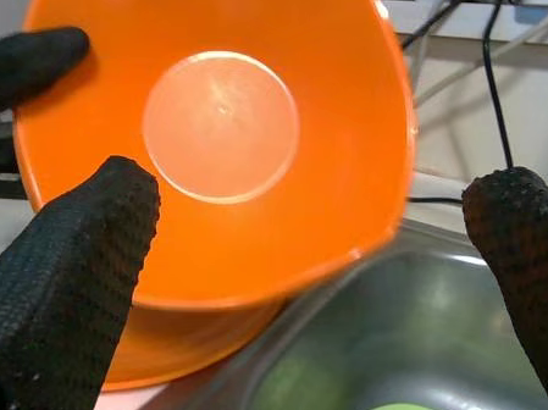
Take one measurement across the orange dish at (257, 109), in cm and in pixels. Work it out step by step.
True size ≈ 17.6 cm
Edge pixels: (17, 140), (408, 91)
Size in pixels = sqrt((408 - 17)^2 + (140 - 91)^2) = 394 px
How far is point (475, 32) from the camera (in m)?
0.485
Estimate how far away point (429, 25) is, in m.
0.482
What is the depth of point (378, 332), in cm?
44.8
